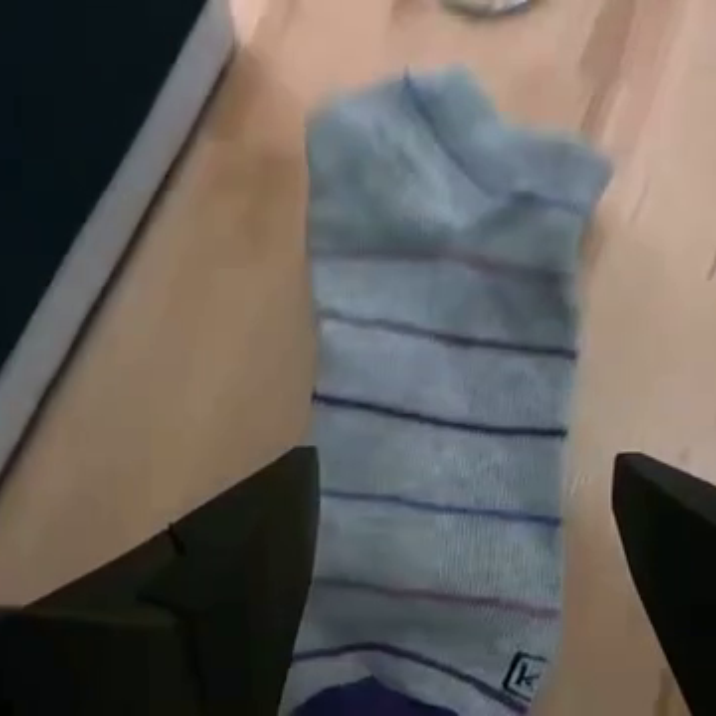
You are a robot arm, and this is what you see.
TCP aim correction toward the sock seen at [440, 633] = 1 mm left; 82 mm down.
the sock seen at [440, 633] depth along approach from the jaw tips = 52 mm.
